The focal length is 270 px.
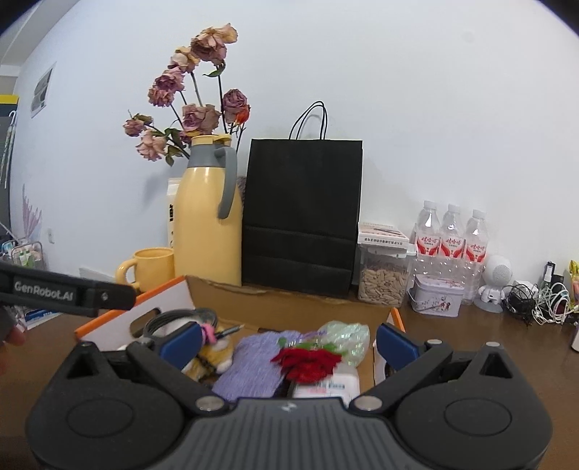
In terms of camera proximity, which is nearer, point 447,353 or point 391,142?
point 447,353

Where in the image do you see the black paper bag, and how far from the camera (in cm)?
[302, 217], 54.9 cm

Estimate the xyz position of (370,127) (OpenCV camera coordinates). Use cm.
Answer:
(18.9, -31.5, 55.9)

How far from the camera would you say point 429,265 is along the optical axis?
0.54 meters

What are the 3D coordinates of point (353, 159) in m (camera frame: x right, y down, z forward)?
(0.121, -0.195, 0.482)

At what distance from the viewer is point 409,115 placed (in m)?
0.52

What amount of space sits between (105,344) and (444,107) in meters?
0.78

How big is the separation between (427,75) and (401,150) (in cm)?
22.3

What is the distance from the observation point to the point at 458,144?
0.50 metres

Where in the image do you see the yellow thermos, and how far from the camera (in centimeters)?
(206,224), 45.7 centimeters

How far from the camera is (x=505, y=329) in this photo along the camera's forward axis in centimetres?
40.8

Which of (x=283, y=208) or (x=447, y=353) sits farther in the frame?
(x=283, y=208)

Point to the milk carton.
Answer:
(173, 213)

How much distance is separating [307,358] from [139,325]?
225 mm

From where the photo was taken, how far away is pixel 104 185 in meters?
0.86

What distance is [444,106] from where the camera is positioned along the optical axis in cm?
48.8

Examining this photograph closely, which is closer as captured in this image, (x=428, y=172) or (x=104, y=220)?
(x=428, y=172)

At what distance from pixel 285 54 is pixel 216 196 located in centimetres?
46.7

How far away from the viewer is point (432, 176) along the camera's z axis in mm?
544

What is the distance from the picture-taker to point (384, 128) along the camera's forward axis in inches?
21.69
